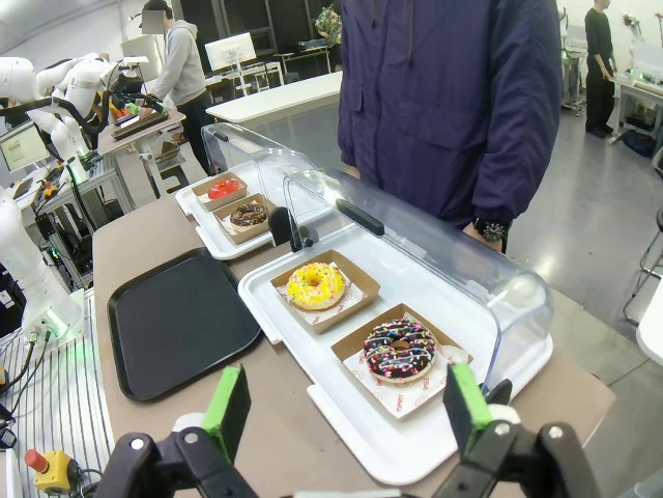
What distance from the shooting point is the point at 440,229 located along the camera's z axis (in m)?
0.447

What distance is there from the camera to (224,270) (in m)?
0.714

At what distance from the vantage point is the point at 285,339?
1.720ft

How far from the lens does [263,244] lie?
0.773 metres

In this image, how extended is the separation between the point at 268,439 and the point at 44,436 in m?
0.606

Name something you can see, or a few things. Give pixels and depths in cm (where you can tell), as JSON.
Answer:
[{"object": "clear domed lid", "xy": [435, 265]}, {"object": "square cardboard holder", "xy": [352, 352], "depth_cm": 50.3}]

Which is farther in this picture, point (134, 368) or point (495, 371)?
point (134, 368)

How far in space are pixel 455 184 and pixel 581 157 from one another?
115.71 inches

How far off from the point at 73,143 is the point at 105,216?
0.888 m

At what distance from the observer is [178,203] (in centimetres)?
100.6

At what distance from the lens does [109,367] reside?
54.8 cm

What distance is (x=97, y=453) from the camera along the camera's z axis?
554 millimetres

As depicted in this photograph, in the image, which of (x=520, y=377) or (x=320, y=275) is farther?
(x=320, y=275)

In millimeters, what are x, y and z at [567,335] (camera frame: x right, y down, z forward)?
(967, 323, 1303)

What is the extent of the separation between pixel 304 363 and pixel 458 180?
404 millimetres

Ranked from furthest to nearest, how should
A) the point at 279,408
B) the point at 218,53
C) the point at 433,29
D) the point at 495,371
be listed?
the point at 218,53 > the point at 433,29 > the point at 279,408 > the point at 495,371

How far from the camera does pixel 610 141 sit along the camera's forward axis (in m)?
2.783

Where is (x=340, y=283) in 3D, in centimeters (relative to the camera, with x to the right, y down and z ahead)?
(1.3, 4.3, 59.3)
